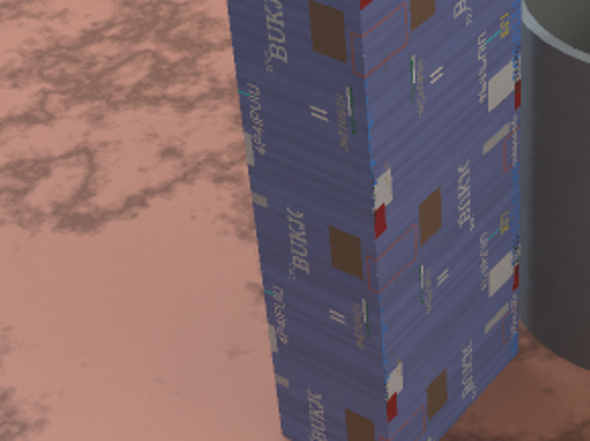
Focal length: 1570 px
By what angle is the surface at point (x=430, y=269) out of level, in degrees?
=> 90
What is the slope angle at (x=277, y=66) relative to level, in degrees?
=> 90
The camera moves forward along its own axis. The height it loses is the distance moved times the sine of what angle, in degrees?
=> 39
